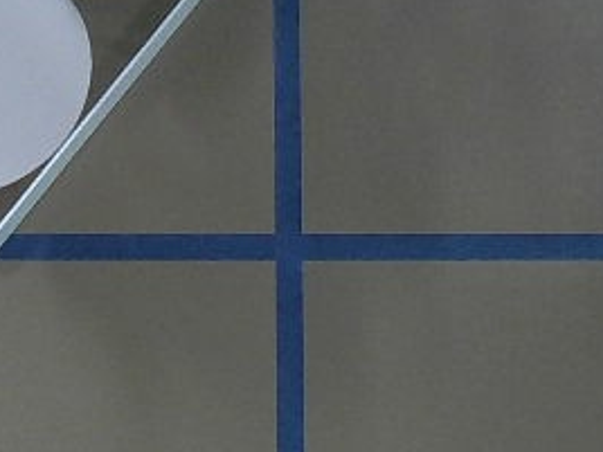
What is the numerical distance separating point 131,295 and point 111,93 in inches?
2.99

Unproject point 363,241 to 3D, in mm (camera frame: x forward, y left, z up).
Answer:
(392, -23, -6)

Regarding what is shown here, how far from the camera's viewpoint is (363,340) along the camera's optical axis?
38.4 cm

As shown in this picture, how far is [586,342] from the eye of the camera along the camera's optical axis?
0.389m

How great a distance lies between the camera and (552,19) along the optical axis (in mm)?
414

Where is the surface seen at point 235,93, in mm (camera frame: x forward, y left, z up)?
(400, 25, 49)

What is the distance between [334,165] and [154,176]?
0.067 m

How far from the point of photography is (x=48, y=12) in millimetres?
278

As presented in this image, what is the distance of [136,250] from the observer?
386 millimetres

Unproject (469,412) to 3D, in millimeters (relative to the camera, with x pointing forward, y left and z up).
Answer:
(381, -62, -69)

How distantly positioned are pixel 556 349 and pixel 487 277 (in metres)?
0.037

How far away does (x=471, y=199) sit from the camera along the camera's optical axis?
1.305ft

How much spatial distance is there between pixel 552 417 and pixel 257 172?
142mm

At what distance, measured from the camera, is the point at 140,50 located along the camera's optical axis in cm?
39.8

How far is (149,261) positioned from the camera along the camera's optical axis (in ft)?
1.264

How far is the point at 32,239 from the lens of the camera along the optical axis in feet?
1.260

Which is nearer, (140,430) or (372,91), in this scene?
(140,430)

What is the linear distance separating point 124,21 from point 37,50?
5.21 inches

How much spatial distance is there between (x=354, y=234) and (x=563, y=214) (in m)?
0.079
